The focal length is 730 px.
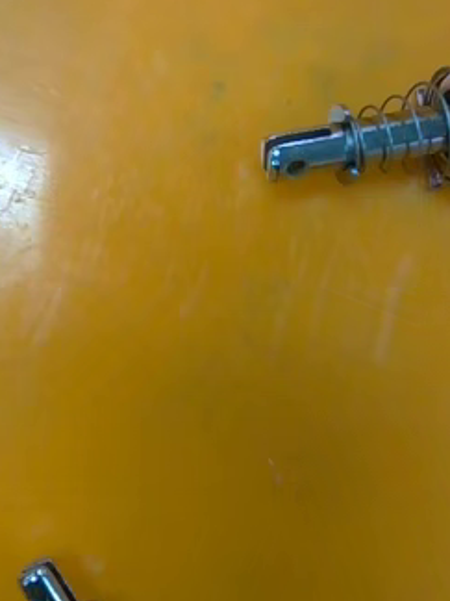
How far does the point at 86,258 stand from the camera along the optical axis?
96 mm

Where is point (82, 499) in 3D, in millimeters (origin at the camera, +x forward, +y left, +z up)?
(97, 19, -27)

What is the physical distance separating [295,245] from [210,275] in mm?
12

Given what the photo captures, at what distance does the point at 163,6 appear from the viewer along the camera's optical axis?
0.098 metres

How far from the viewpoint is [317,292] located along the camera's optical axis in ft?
0.335

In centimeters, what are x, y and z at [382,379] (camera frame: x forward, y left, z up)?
(10.4, -2.2, -1.1)

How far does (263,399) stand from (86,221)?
3.4 centimetres

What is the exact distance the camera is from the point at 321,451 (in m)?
0.102

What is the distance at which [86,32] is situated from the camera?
0.096m

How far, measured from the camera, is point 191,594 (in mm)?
100

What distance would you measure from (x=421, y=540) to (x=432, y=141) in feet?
0.179

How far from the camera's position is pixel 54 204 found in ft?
0.314

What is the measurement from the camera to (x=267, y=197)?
0.330ft

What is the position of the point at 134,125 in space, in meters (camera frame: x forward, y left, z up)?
(0.097, 0.012, 0.023)

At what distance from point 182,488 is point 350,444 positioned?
0.080 feet

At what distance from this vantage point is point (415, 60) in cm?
10.4

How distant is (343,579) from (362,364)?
0.031 metres

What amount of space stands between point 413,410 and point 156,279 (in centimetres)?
4.1
